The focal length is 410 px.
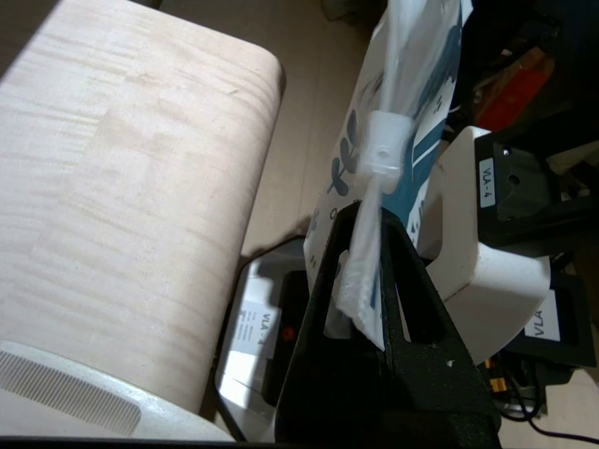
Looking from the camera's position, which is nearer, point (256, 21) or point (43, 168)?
point (43, 168)

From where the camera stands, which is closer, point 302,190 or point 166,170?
point 166,170

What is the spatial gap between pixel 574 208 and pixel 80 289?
0.310m

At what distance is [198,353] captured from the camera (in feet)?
0.935

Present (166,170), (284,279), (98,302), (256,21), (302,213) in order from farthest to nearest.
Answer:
1. (256,21)
2. (302,213)
3. (284,279)
4. (166,170)
5. (98,302)

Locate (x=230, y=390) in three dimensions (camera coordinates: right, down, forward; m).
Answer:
(-0.114, 0.278, 0.694)

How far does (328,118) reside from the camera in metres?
1.359

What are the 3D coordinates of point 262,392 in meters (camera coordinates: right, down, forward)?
(-0.062, 0.286, 0.700)

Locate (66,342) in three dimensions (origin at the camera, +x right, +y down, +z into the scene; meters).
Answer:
(-0.143, 0.073, 0.262)

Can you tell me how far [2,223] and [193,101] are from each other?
167 mm

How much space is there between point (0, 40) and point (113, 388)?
0.945 feet

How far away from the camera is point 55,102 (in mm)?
332

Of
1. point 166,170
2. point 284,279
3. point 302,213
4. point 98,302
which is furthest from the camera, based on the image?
point 302,213

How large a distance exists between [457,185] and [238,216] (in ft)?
0.580

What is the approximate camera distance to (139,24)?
38.5 centimetres

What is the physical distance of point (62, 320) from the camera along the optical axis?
267 millimetres

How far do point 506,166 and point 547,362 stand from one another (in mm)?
312

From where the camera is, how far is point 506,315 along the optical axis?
295 mm

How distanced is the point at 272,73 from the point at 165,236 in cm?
20.1

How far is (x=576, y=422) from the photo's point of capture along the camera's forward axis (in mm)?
1134

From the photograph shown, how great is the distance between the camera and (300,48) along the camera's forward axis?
146.2cm

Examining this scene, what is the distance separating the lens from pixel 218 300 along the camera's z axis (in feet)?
1.016

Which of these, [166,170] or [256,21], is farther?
[256,21]
